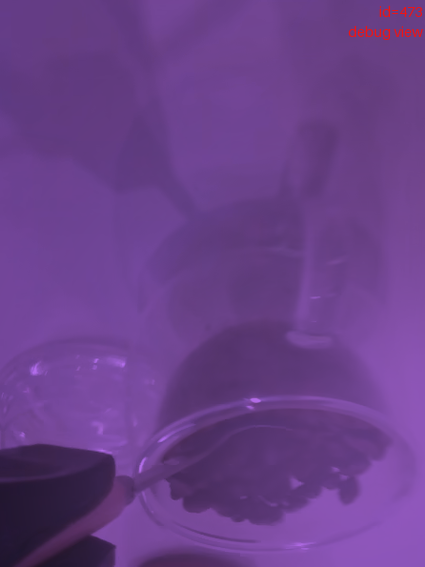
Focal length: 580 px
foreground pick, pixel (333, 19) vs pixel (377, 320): pixel (333, 19)
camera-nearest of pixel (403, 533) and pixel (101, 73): pixel (101, 73)
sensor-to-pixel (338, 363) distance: 187 mm
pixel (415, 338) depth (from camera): 274 mm
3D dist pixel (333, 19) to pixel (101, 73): 74 mm
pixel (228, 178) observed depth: 216 mm
